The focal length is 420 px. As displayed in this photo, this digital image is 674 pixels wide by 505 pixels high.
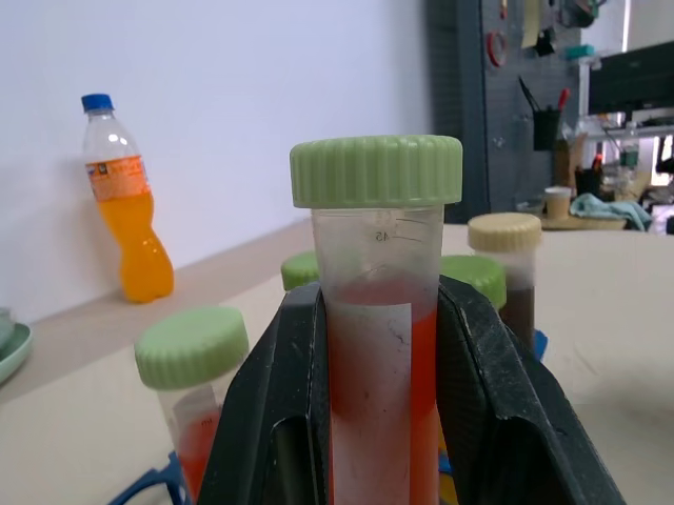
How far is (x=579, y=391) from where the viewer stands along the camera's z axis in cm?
25.2

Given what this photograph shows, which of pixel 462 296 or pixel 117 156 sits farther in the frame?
pixel 117 156

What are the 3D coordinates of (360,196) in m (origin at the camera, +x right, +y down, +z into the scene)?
(0.004, -0.010, 0.070)

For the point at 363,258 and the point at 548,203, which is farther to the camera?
the point at 548,203

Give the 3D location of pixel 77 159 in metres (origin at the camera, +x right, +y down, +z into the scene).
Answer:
(-0.338, -0.121, 0.532)

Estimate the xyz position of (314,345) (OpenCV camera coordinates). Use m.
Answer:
(-0.004, 0.016, 0.070)

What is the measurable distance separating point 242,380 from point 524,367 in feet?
0.144

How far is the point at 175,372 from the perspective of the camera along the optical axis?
0.401ft

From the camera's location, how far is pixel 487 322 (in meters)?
0.074

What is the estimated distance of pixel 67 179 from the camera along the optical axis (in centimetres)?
52.7

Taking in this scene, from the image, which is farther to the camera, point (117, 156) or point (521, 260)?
point (117, 156)

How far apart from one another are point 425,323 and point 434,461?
0.119 feet

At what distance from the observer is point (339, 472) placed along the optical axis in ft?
0.297

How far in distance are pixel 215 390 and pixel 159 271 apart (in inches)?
17.40

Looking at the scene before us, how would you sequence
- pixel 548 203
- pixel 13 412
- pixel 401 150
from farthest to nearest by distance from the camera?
pixel 548 203 → pixel 13 412 → pixel 401 150

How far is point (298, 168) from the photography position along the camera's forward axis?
7.6 centimetres

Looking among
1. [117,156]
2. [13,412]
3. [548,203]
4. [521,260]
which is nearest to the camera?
[521,260]

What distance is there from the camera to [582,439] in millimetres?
56

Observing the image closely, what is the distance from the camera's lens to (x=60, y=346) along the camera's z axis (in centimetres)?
42.6

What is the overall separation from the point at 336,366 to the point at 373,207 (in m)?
0.034

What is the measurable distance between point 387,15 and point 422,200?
3.493 feet

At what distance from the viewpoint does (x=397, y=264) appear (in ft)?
0.249

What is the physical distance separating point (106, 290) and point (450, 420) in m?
0.610
